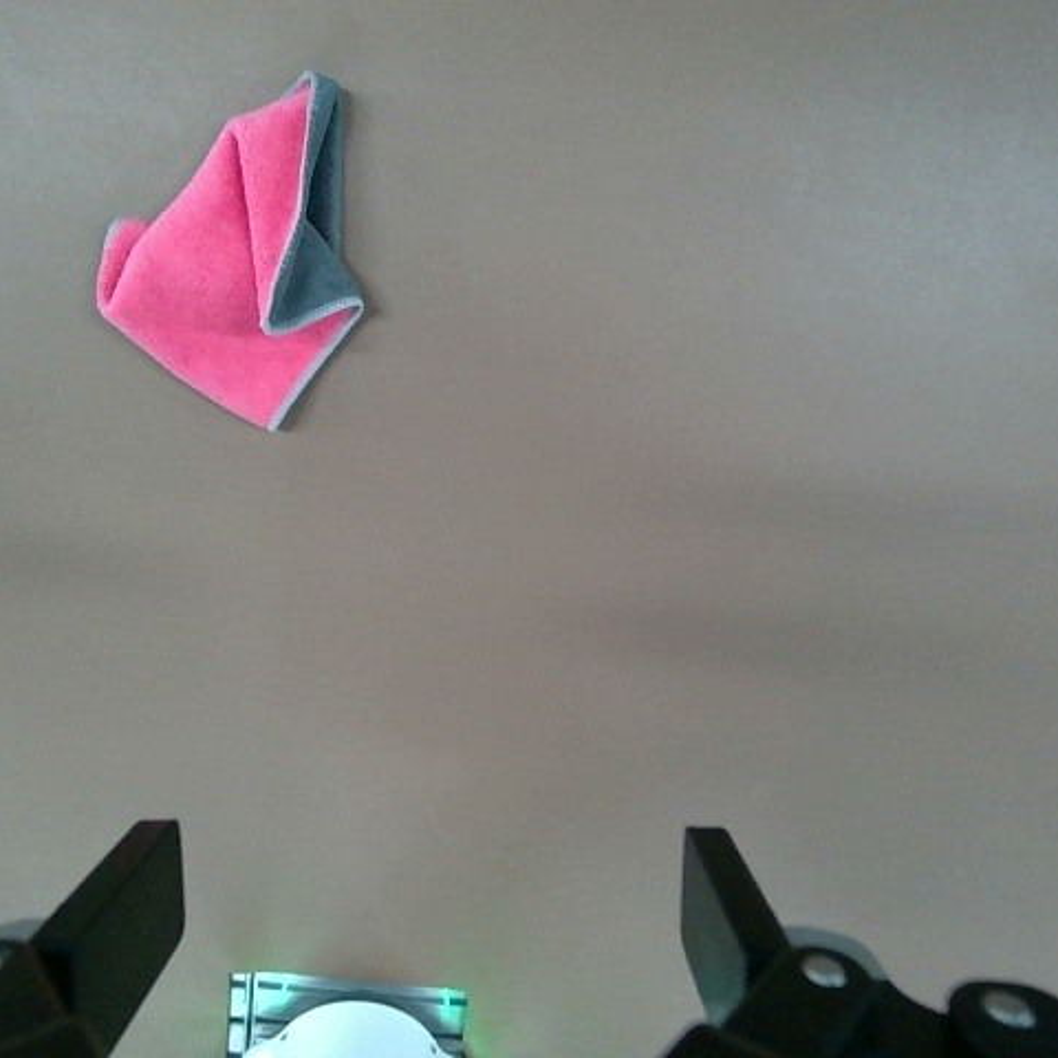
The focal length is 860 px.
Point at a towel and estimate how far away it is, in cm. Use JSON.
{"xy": [234, 287], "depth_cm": 51.2}
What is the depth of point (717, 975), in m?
0.125
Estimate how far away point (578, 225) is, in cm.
52.5
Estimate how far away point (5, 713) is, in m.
0.616
